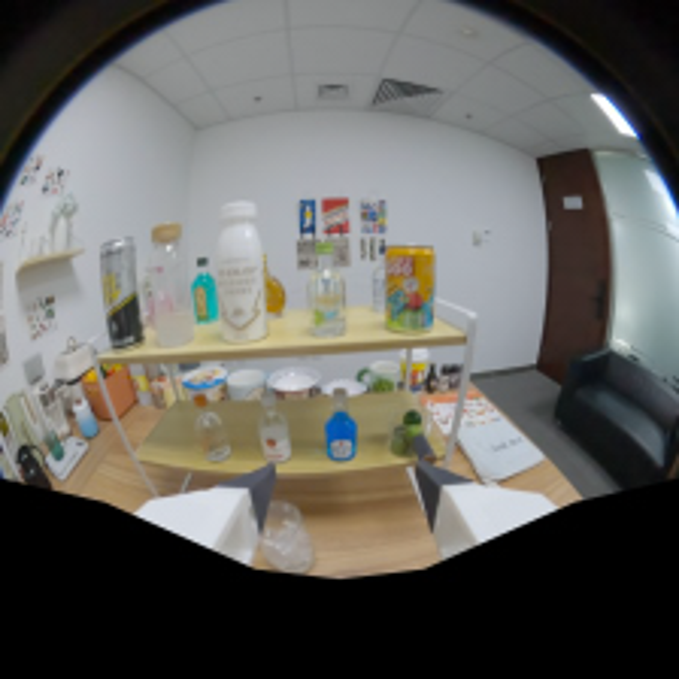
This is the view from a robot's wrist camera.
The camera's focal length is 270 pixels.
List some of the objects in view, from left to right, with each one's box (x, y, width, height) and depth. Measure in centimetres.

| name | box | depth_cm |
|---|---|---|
| two-tier shelf rack | [91, 300, 385, 197] | 33.7 |
| clear glass bottle | [149, 224, 45, 125] | 24.0 |
| teal bottle | [191, 258, 27, 66] | 35.3 |
| clear glass bottle | [194, 394, 36, 67] | 29.9 |
| white bottle | [218, 200, 49, 143] | 24.2 |
| clear glass bottle | [258, 391, 33, 73] | 30.5 |
| clear plastic cup | [261, 500, 54, 73] | 23.2 |
| clear glass bottle | [264, 255, 21, 63] | 36.5 |
| white bowl | [267, 367, 54, 33] | 76.6 |
| clear glass bottle | [306, 242, 40, 94] | 26.1 |
| white bowl | [321, 379, 46, 18] | 78.6 |
| blue bottle | [324, 388, 34, 73] | 31.1 |
| yellow drink can | [385, 246, 51, 87] | 25.2 |

